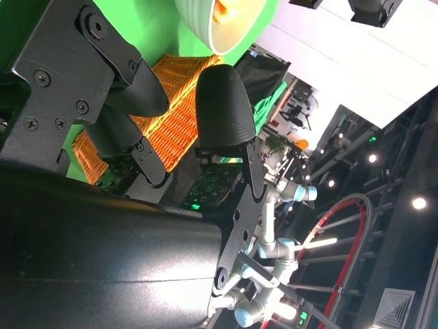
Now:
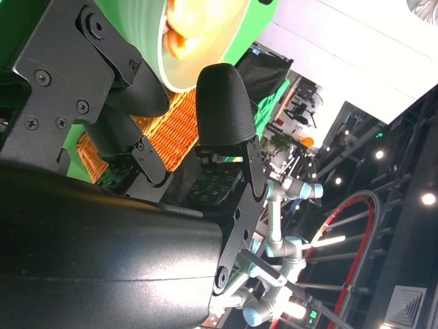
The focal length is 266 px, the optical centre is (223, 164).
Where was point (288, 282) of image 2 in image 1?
[280, 283]
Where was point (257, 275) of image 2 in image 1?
[250, 276]
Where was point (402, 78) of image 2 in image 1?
[397, 84]
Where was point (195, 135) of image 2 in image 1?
[192, 136]
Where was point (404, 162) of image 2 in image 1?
[397, 166]
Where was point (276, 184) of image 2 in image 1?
[270, 186]
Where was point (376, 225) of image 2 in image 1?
[367, 228]
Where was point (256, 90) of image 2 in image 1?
[253, 91]
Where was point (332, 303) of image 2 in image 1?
[323, 305]
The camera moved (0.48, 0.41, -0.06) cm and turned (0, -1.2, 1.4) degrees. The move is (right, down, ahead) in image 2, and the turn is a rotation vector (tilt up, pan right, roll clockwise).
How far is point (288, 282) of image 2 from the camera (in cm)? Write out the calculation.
In image 1: (280, 283)
Lens distortion: small
Without the rotation = (280, 283) rotated by (0, 1.2, -1.4) degrees = (289, 282)
Parallax in x = 289 − 288 = 1 px, too small to triangulate
Depth ≈ 97.2 cm
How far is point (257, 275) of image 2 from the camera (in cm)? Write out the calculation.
In image 1: (250, 276)
Lens distortion: small
Without the rotation = (250, 276) rotated by (0, 1.2, -1.4) degrees = (258, 276)
Parallax in x = 258 − 257 = 1 px, too small to triangulate
Depth ≈ 154.1 cm
